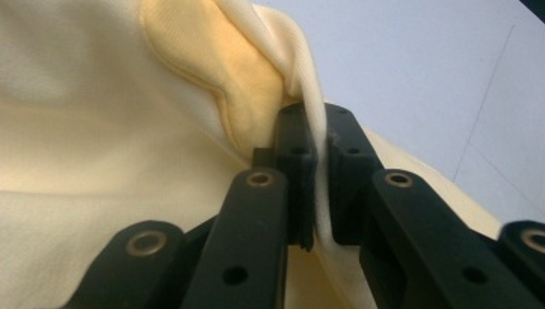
Question: Is the garment at <82, 133> nearer to the camera than point <251, 195>, or the other way round?
Answer: Point <251, 195> is closer.

Question: Taking depth into account, what's the distance between point <156, 241> and the garment at <82, 133> in meters? Round it.
Answer: Close to 0.07 meters.

Question: Would you say point <326, 217> sits under 0.058 meters away from the camera? (Y/N)
Answer: N

Question: does point <156, 241> sit closer to the lens than point <394, 0> does
(Y/N)
Answer: Y

Question: If I'm looking through this camera, how far away is point <520, 171> in meters? Round it.
Answer: That's 0.20 meters.

Question: Now find how far point <520, 171> is from point <494, 61>. Measure in meters. Round it.
Answer: About 0.10 meters.

Question: Camera distance of point <139, 275> in meters? Round it.
Answer: Looks like 0.06 meters.

Question: the depth at point <494, 61> in meters? Round it.
Answer: It's roughly 0.25 meters from the lens.

